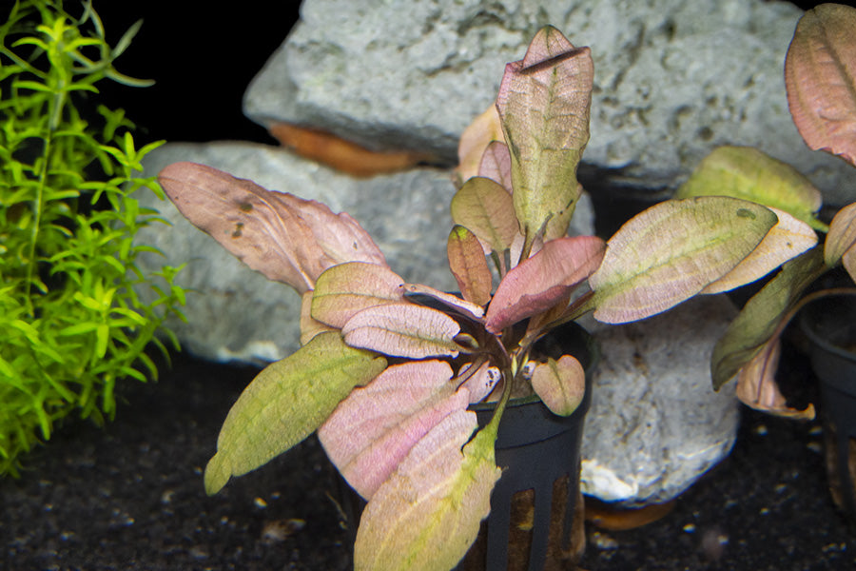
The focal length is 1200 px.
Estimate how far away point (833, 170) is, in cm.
27.0
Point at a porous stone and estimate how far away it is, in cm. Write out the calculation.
Position in the image: (274, 306)
Endpoints: (145, 267), (588, 199)
Span in the image = √((588 - 145)² + (267 - 199)²) = 448 px
Physical span ≈ 11.3 cm
Depth = focal length × physical span / span in the image = 1200 × 11.3 / 448 = 30.3 cm
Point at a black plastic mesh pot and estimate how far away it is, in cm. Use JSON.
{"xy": [521, 508], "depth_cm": 23.2}
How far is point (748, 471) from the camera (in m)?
0.288
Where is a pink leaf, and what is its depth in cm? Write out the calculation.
Position in the image: (267, 225)
Endpoints: (159, 179), (382, 263)
Span in the image = √((382 - 159)² + (263 - 179)²) = 238 px
Physical span ≈ 4.6 cm
Depth = focal length × physical span / span in the image = 1200 × 4.6 / 238 = 23.2 cm
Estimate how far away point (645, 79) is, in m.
0.275
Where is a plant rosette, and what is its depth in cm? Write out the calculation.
Position in the image: (456, 343)
Endpoints: (207, 491), (738, 199)
Span in the image = √((738 - 207)² + (491 - 199)²) = 606 px
Physical span ≈ 11.0 cm
Depth = focal length × physical span / span in the image = 1200 × 11.0 / 606 = 21.8 cm
